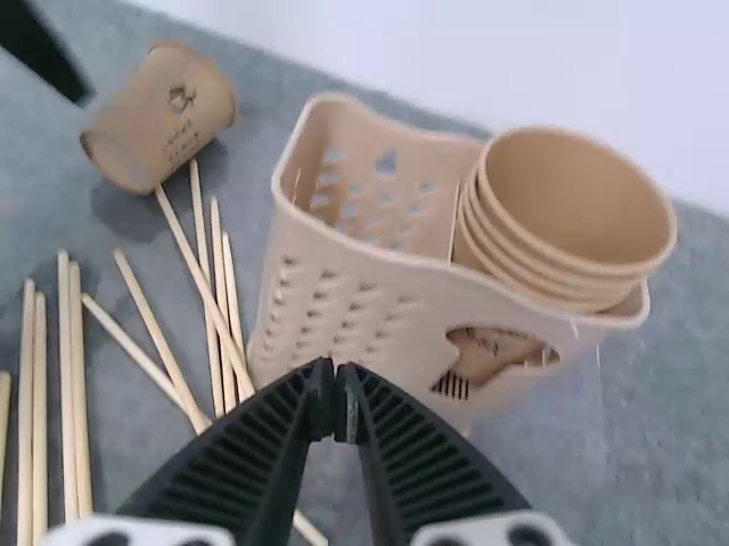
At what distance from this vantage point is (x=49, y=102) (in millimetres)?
351

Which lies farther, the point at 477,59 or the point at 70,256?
the point at 477,59

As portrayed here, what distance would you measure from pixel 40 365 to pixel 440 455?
0.251m

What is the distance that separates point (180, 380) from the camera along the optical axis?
27.7 cm

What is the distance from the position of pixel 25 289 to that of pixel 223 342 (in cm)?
11.1

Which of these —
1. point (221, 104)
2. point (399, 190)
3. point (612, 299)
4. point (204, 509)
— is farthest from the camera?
point (221, 104)

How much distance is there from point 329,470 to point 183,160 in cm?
22.4

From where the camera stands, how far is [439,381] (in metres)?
0.271

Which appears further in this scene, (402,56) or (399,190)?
(402,56)

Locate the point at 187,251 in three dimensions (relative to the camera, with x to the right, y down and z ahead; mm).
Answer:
(-116, -13, 319)

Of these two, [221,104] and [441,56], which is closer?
[221,104]

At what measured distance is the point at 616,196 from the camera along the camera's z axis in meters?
0.212

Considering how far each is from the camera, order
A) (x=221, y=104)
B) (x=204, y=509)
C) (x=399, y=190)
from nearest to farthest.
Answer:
(x=204, y=509)
(x=399, y=190)
(x=221, y=104)

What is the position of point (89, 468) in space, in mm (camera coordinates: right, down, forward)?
(-136, 93, 246)

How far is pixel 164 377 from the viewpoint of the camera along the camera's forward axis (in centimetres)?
27.9

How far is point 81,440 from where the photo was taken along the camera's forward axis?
0.249 meters

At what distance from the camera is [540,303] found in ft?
0.630

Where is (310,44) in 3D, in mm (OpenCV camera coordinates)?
(-60, -214, 482)

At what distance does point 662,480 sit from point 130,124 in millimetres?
394

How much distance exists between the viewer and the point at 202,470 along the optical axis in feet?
0.291

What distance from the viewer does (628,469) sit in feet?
1.039

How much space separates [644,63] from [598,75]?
3.7 centimetres

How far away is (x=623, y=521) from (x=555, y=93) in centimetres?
36.7
